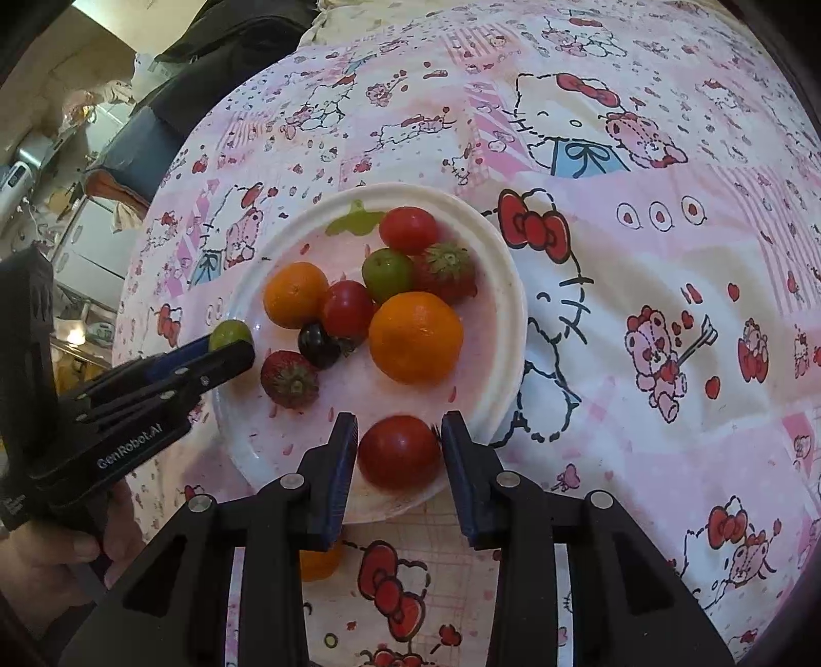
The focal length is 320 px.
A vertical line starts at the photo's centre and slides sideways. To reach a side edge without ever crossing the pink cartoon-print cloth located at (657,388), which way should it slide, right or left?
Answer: Left.
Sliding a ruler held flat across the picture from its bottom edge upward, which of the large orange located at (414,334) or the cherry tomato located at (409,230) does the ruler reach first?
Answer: The large orange.
